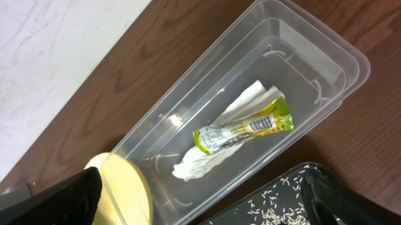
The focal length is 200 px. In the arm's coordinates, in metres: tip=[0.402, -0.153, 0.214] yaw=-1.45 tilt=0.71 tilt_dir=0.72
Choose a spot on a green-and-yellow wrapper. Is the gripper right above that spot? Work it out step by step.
Green-and-yellow wrapper: at (244, 127)
Spot straight below the gripper: (264, 156)
Gap right in the image ≈ -0.015 m
Gap up in the image ≈ 0.037 m
Image right, in the arm's axes = (cos(yaw), sin(yaw)) = (cos(-1.45), sin(-1.45)) = (0.121, -0.993)
Image up, in the arm's axes = (-sin(yaw), cos(yaw)) = (0.993, 0.121)
Move = gap right × image right + gap up × image up = -0.015 × (0.121, -0.993) + 0.037 × (0.993, 0.121) = (0.035, 0.019) m
New position = tip + move = (0.402, -0.153) + (0.035, 0.019) = (0.437, -0.134) m
Length of the move = √(0.035² + 0.019²) = 0.040 m
Lined up (within 0.02 m)? 0.040 ≥ 0.02, so no
